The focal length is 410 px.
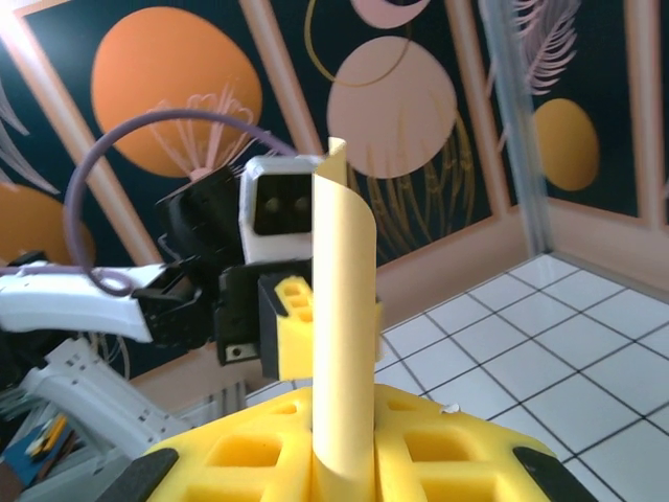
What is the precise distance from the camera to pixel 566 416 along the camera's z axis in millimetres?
536

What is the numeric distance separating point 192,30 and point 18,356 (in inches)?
20.80

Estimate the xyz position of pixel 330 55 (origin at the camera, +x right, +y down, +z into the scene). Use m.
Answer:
(-0.006, -0.349, 0.720)

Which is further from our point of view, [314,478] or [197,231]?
[197,231]

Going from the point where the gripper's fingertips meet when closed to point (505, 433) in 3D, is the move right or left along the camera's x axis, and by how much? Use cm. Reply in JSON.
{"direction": "right", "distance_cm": 2.6}

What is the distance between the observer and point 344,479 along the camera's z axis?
2.49 inches

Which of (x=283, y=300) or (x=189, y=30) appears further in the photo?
(x=189, y=30)

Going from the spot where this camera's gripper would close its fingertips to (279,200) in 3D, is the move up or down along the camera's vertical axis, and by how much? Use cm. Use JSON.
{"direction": "up", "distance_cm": 6.7}

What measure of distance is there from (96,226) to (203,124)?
0.26 m

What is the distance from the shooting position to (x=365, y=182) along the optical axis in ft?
2.63

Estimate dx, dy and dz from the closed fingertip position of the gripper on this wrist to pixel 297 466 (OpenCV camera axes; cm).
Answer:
(-0.7, -0.3, -3.3)

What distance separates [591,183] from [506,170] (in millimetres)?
170

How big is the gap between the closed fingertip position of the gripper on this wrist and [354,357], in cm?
3.3

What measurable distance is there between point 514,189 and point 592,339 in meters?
0.37

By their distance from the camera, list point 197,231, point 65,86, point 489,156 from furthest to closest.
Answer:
point 489,156, point 65,86, point 197,231

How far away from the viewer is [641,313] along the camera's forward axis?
64.5 cm

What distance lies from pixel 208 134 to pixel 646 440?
0.75 meters

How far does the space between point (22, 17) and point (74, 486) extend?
2.574 feet

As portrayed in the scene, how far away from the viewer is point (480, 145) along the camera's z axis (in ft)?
2.75

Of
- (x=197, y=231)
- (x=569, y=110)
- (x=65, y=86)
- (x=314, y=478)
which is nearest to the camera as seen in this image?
(x=314, y=478)

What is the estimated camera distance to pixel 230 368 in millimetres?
847

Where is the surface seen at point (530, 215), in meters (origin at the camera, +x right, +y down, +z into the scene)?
(0.432, -0.087, 0.904)

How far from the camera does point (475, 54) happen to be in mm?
779

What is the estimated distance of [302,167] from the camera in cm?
24.1

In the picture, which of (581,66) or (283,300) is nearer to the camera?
(283,300)

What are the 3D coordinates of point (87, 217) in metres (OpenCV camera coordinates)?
(-0.424, -0.066, 0.704)

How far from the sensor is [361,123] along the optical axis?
76.8 centimetres
